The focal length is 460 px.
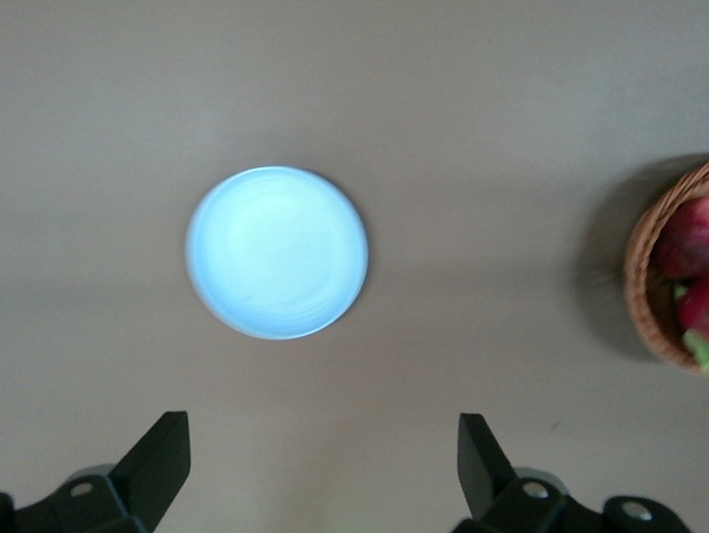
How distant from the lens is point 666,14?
47.3 cm

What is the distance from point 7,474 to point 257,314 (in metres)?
0.42

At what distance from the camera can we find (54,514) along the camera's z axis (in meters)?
0.10

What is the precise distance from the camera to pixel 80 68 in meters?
0.49

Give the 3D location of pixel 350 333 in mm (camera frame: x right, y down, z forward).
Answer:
(-5, 81, 558)

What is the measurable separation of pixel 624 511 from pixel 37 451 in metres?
0.73

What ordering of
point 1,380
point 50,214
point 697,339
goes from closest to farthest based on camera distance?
point 697,339 → point 50,214 → point 1,380

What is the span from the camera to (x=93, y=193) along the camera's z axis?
1.715ft

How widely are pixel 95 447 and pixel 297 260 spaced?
0.38 m

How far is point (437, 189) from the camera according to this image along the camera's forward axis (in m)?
0.52

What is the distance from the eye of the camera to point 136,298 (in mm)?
551

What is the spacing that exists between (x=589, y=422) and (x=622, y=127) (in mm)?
361

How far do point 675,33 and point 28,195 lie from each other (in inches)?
28.91

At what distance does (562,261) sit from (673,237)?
0.370 ft

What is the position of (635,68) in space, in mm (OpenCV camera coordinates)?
(300, -211, 485)

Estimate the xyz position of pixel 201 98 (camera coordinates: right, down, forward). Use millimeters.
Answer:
(-167, -184, 497)

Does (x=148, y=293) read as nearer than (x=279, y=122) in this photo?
No

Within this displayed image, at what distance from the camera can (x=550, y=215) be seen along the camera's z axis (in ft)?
1.71

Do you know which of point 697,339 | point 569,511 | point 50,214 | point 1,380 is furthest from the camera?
point 1,380

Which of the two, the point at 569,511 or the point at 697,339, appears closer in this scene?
the point at 569,511

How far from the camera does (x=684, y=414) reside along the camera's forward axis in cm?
57.6

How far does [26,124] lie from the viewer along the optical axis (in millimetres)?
506

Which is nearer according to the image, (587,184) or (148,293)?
(587,184)
